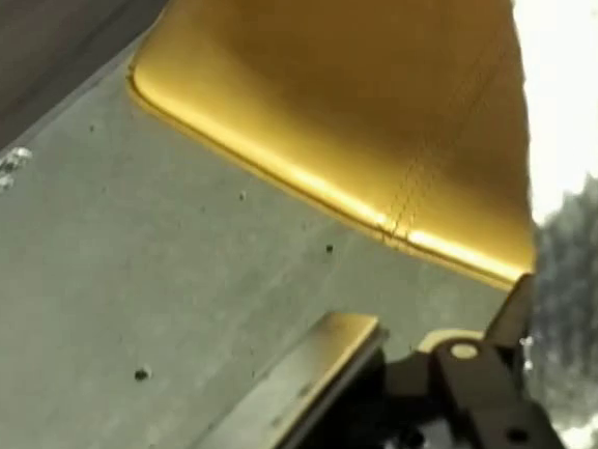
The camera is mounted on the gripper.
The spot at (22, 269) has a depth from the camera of 0.510 meters.
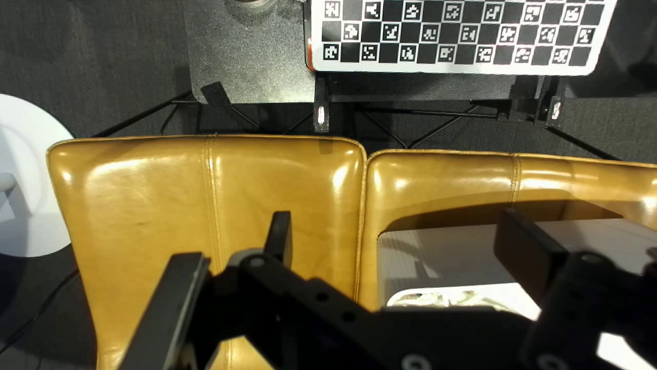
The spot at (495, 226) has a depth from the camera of 0.515 meters.
